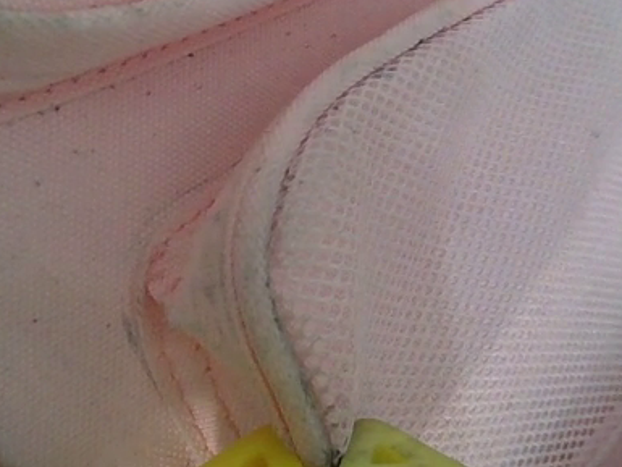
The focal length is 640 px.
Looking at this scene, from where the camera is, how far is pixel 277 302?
0.084 metres

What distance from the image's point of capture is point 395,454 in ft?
0.265

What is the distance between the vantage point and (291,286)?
0.279ft

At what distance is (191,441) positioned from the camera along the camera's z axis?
0.390 feet

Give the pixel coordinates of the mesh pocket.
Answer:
[514, 241]

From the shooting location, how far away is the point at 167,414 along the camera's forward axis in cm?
11.9
